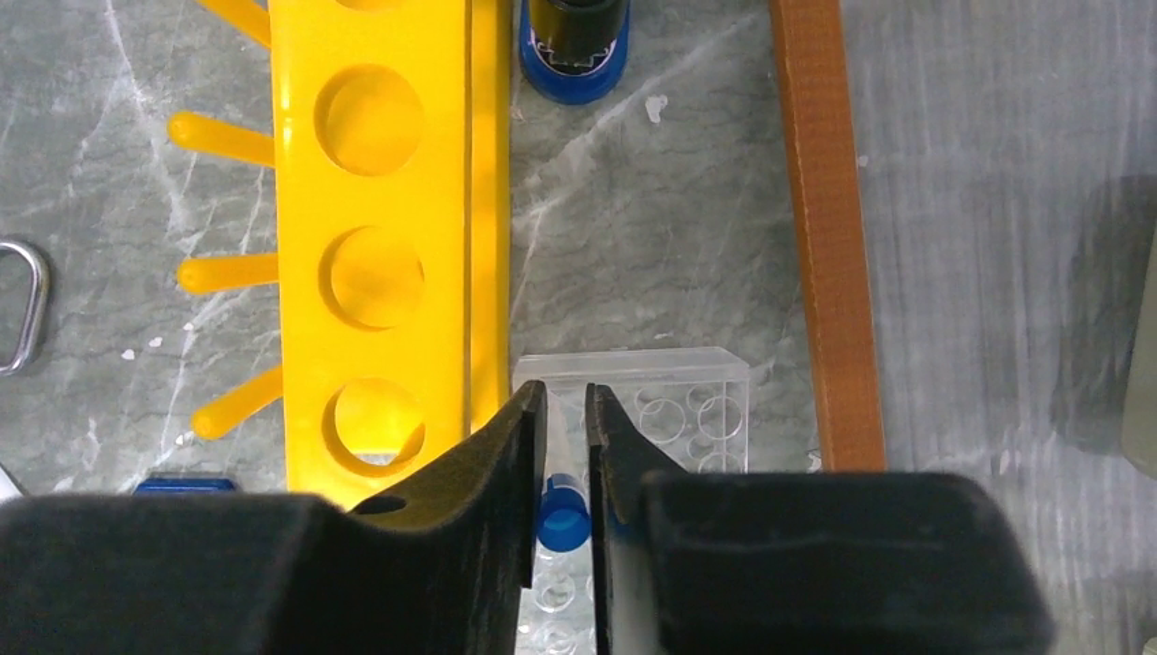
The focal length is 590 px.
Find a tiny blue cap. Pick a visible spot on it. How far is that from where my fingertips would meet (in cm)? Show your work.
Where the fingertips would meet: pixel (566, 399), depth ≈ 14.9 cm
Tiny blue cap: pixel (564, 515), depth ≈ 12.0 cm
Ahead = object depth - fingertip depth = 12.0 - 14.9 = -2.9 cm
Right of the fingertips ≈ 0.1 cm
Down from the fingertips ≈ 2.0 cm
Total distance = √(ahead² + right² + down²) = √((-2.9)² + 0.1² + 2.0²) = 3.5 cm
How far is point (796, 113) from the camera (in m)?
0.188
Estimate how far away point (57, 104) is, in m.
0.199
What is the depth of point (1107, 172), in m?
0.217
